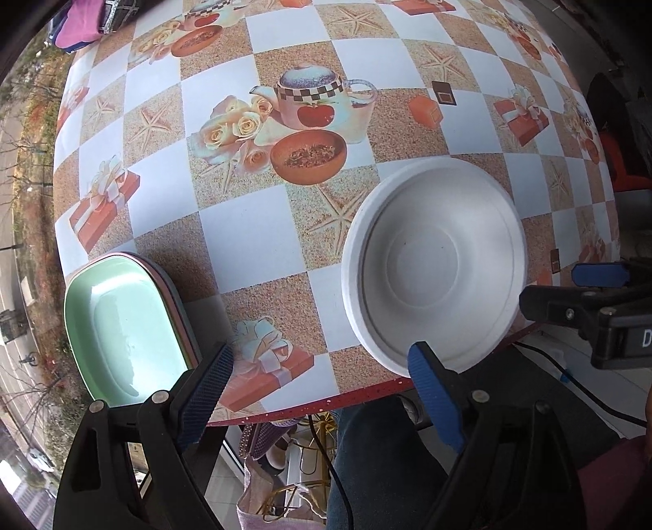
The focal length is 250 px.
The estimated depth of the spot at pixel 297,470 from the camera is 24.1 in.
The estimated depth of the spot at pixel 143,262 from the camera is 5.3 in.
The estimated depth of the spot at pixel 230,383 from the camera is 7.4 in.
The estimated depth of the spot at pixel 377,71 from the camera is 5.8 in.
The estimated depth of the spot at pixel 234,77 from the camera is 5.6 in.
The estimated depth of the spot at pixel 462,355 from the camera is 5.7 in.
